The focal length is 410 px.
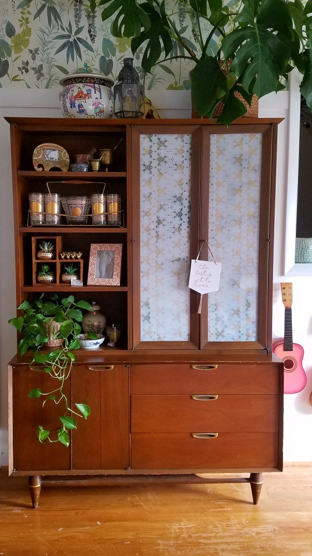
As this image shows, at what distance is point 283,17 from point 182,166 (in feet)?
2.33

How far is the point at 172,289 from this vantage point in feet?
6.37

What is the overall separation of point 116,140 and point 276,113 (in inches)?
33.9

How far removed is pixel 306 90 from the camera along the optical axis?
1.43 meters

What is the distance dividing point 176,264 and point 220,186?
42 cm

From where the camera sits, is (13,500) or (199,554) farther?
(13,500)

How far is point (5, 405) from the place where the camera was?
7.35 ft

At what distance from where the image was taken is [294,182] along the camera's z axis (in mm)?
2201

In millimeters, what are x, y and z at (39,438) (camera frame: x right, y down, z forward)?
(-513, 707, 1819)

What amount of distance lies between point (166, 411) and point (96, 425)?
0.33 metres

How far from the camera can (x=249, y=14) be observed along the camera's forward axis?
52.4 inches

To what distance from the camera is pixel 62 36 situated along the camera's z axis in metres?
2.08

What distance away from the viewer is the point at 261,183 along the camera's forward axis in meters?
1.89

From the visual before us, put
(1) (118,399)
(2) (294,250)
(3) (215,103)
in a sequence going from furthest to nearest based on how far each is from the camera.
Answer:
(2) (294,250) > (1) (118,399) > (3) (215,103)

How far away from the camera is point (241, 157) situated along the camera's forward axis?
6.17 feet

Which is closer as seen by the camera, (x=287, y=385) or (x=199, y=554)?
(x=199, y=554)

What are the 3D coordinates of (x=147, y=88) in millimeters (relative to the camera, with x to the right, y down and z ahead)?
(-43, -986, 2116)

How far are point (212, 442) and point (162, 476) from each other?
0.31 meters

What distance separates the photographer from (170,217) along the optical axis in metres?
1.91

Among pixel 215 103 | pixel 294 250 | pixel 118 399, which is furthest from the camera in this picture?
pixel 294 250

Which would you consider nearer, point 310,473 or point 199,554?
point 199,554

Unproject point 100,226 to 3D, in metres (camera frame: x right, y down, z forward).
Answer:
(-0.26, -0.25, 1.95)

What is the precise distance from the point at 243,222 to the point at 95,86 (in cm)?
92
